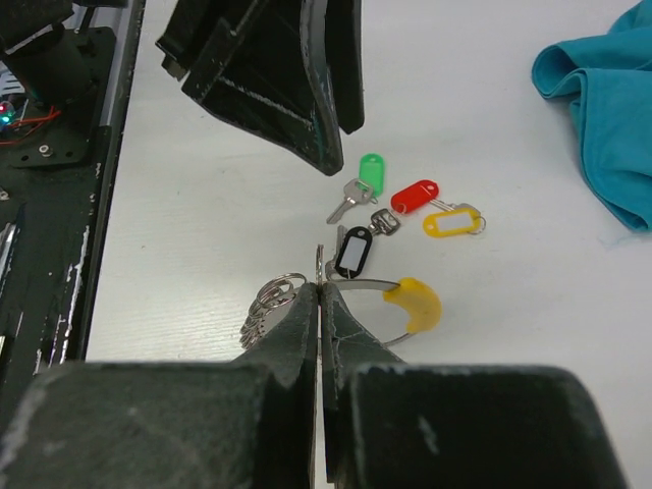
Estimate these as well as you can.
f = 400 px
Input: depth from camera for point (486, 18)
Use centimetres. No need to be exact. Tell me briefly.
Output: The range from the camera to point (486, 18) is 47cm.
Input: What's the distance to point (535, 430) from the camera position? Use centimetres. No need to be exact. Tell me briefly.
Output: Along the camera's viewing axis, point (535, 430) is 3cm out.
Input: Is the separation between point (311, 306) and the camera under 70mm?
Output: No
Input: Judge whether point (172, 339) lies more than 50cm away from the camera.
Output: No
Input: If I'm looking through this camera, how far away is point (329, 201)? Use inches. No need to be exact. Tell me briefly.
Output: Looking through the camera, point (329, 201) is about 14in away.
